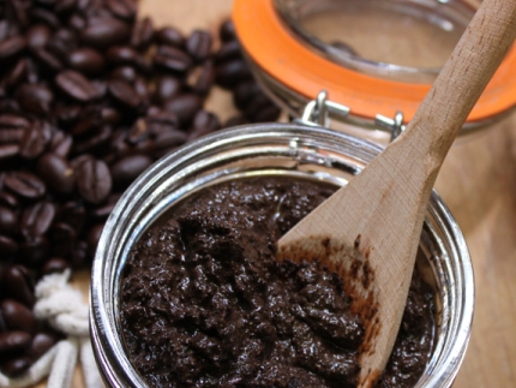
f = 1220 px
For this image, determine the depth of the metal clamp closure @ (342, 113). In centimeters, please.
35.2 cm
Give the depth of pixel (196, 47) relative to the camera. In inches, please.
15.9 in
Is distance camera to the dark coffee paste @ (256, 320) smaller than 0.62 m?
Yes
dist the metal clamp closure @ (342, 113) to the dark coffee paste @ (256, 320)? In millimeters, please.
81 mm
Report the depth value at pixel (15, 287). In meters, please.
0.341 m
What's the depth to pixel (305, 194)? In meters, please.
0.334 m
